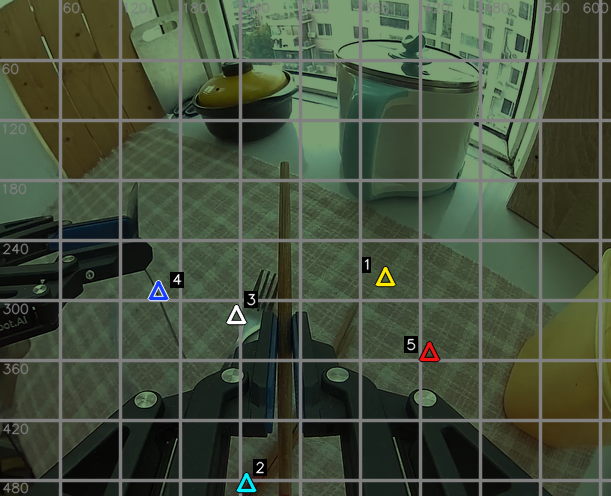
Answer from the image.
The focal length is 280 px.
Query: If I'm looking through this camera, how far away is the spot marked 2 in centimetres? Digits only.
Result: 16.1
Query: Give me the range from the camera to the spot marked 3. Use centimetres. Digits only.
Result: 25.2
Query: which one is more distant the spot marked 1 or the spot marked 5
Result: spot marked 1
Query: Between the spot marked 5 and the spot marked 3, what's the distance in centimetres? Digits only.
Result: 17.7
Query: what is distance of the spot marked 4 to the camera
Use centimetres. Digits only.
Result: 27.2
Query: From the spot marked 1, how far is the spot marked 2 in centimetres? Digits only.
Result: 22.3
